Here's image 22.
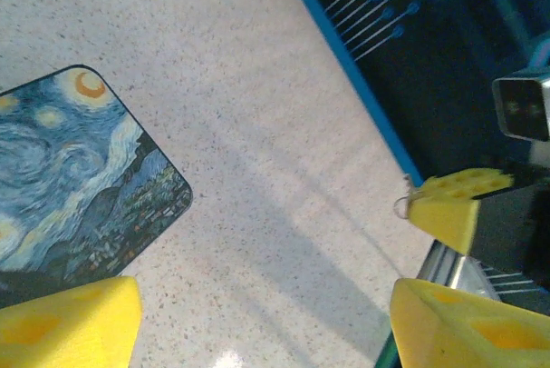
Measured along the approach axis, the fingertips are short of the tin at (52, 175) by 11.5 centimeters.
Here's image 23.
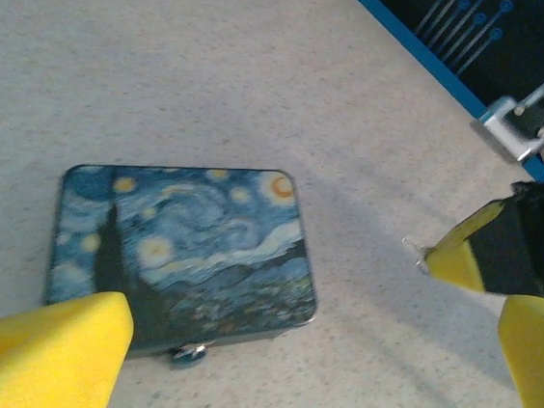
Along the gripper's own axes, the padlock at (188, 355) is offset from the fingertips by 8.9 centimeters to the left, 16.2 centimeters down and 11.0 centimeters forward.
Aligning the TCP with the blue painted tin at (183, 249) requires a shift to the left.
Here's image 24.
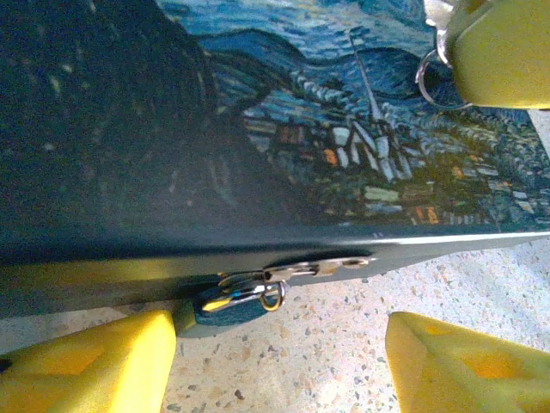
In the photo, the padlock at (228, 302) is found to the left of the gripper.
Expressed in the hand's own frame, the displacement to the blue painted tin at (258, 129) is 0.3 centimeters to the left, 6.0 centimeters up and 1.8 centimeters back.
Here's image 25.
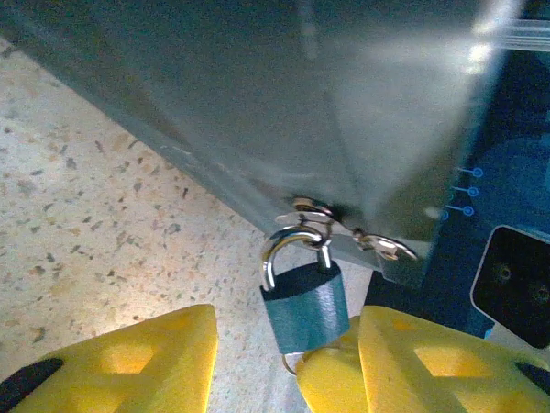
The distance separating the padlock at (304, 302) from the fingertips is 1.1 centimeters.
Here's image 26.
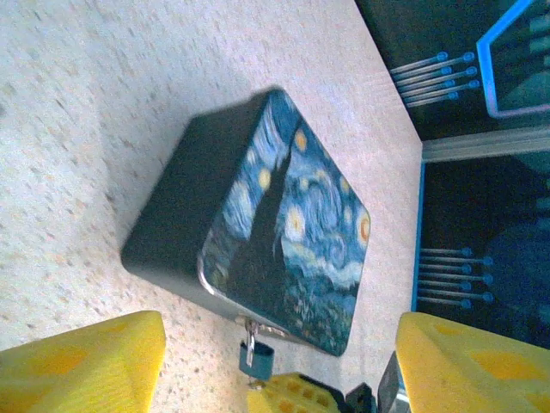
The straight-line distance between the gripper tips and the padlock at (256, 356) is 15.5 centimeters.
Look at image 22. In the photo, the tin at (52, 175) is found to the left of the gripper.
